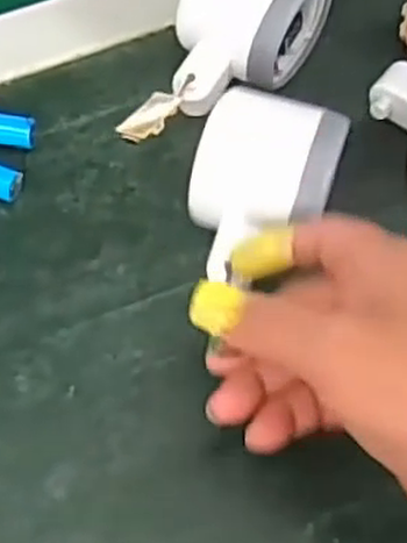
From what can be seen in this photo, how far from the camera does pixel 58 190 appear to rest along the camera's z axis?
38.6 cm

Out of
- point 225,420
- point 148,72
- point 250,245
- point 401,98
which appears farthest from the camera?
point 148,72

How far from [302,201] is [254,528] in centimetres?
12.7

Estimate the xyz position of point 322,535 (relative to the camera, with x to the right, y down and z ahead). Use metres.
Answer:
(0.045, 0.099, 0.316)

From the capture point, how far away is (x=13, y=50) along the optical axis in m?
0.419

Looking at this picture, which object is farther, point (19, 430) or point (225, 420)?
point (19, 430)

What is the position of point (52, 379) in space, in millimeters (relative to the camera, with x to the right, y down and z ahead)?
(-62, 45, 341)

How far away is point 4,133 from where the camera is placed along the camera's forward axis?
38.9 centimetres

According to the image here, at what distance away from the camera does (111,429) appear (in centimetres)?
33.1

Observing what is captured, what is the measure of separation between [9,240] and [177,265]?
0.076 m

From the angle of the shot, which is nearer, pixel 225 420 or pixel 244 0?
pixel 225 420

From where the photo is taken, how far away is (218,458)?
32.6 centimetres

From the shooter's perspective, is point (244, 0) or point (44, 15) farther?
point (44, 15)

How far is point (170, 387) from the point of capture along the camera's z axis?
0.340 meters

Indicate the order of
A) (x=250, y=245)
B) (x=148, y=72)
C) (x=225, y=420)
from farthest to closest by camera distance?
(x=148, y=72) > (x=250, y=245) > (x=225, y=420)

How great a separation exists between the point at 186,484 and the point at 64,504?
48 mm

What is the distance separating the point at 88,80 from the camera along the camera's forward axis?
413mm

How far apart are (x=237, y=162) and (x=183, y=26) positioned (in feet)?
0.308

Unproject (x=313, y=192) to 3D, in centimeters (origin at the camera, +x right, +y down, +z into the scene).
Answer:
(4.2, -3.1, 33.2)

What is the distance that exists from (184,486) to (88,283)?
0.323 ft

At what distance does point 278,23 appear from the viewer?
0.373m

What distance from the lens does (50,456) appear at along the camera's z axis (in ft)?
1.070

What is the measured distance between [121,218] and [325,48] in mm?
138
